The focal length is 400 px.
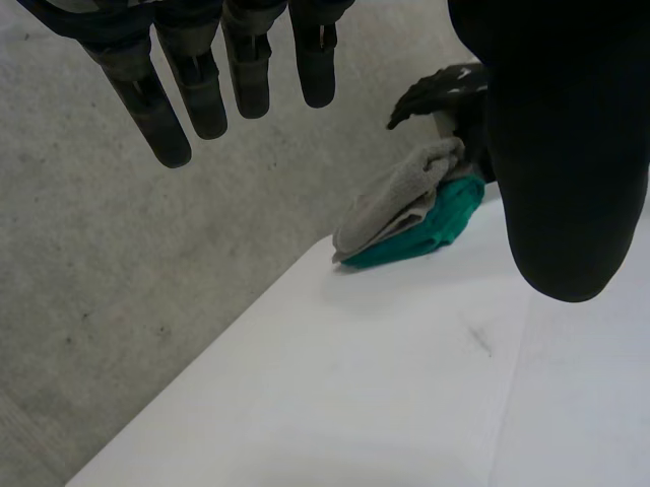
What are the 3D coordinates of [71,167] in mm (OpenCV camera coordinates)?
(-393, -122, 611)

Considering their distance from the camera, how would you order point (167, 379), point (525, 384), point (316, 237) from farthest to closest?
1. point (316, 237)
2. point (167, 379)
3. point (525, 384)

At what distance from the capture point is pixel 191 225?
74.1cm

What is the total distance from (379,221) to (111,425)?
0.491 m

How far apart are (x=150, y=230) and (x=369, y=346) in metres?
0.447

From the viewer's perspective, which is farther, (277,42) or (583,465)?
(277,42)

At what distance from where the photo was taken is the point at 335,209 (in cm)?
105.5

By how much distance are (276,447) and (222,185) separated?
1.861 ft

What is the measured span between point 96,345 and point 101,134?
340 millimetres

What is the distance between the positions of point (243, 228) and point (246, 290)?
0.421 ft

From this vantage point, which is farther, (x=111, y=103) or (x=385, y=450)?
(x=111, y=103)

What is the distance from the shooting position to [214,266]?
75.9cm

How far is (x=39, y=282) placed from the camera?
551mm

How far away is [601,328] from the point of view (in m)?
0.300

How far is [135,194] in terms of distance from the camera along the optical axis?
0.674m

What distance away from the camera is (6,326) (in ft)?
1.695

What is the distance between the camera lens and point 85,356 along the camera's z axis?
1.883 feet

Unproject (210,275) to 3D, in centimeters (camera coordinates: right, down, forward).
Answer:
(-21.6, 5.4, 74.8)

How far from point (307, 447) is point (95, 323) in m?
0.415

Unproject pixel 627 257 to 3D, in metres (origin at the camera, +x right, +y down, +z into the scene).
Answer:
(0.271, 0.009, 0.356)

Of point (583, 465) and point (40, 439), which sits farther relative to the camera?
point (40, 439)

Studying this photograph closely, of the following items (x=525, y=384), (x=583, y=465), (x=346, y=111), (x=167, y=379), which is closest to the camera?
(x=583, y=465)

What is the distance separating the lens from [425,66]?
65.28 inches
